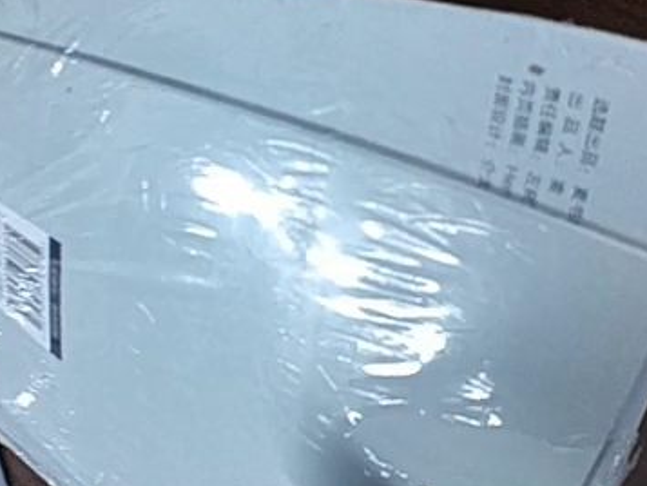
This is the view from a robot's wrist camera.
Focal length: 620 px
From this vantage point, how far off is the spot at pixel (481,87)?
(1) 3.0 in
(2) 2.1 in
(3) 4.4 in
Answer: 1
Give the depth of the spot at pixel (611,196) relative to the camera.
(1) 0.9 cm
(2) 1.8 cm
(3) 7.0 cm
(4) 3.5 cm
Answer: 3
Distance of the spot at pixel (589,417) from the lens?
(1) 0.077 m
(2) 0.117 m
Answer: 1
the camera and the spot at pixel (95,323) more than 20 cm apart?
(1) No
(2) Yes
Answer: 1
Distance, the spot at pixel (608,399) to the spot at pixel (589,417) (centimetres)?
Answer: 0.4 cm
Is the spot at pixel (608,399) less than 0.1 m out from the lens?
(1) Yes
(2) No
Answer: 1
